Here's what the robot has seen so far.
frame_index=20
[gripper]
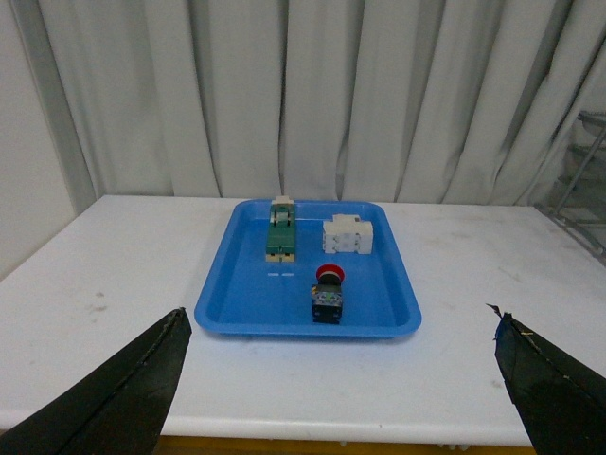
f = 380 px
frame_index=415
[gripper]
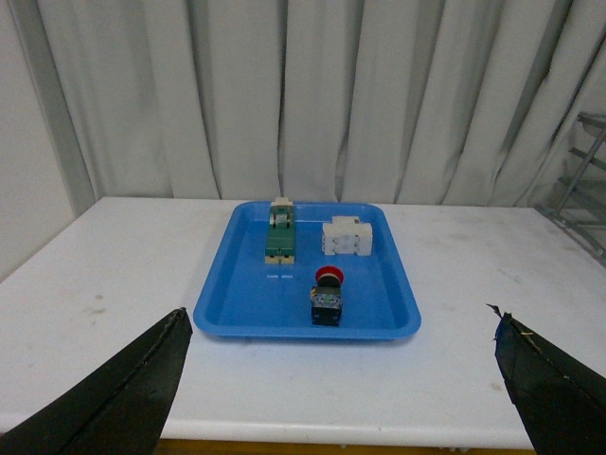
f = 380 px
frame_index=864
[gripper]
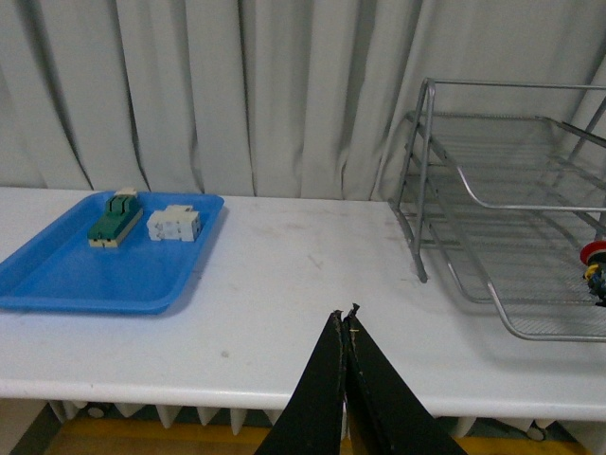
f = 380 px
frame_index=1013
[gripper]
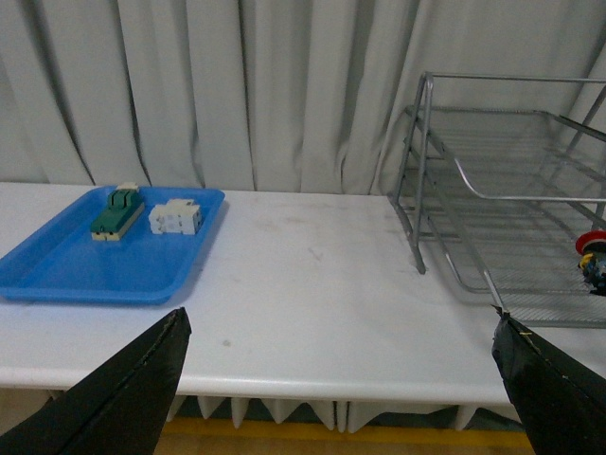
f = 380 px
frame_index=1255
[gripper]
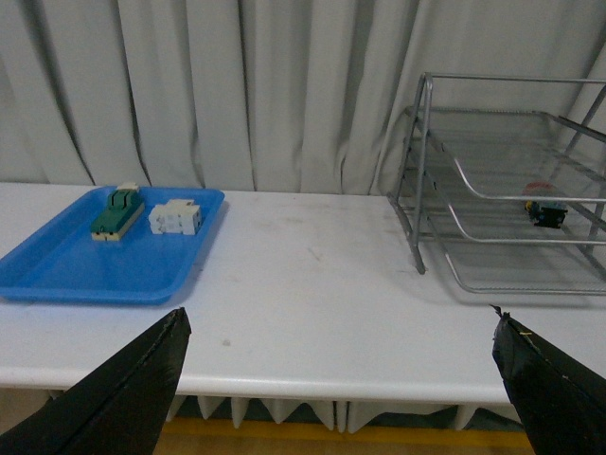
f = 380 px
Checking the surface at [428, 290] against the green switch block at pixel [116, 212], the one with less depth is the surface at [428, 290].
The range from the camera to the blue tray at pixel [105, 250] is 595 mm.
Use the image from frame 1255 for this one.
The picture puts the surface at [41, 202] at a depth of 737 mm.
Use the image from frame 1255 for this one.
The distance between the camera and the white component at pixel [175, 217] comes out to 628 mm.
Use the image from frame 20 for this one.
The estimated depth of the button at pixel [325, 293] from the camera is 460 mm.
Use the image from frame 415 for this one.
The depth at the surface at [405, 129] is 678 mm.
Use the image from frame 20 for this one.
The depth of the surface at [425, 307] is 498 mm.
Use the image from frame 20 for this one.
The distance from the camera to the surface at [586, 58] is 594 mm.
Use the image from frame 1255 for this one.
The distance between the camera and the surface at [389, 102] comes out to 684 mm.
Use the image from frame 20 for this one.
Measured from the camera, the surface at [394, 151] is 687 mm away.
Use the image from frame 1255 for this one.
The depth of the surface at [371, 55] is 633 mm.
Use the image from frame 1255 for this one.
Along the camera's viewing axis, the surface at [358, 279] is 550 mm out.
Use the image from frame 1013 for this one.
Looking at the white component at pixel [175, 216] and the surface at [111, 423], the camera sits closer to the surface at [111, 423].
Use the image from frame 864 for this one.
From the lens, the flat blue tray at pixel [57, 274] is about 544 mm away.
